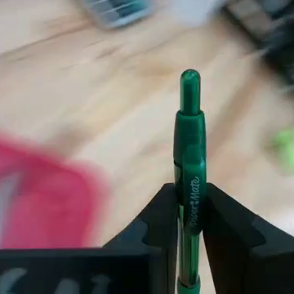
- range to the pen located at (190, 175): 3.4 in
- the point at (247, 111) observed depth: 18.7 in
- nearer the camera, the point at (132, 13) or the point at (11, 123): The point at (11, 123)
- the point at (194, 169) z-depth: 3.3 in
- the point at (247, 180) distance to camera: 15.3 in
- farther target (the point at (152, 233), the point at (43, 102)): The point at (43, 102)
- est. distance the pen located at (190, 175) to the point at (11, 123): 9.1 in
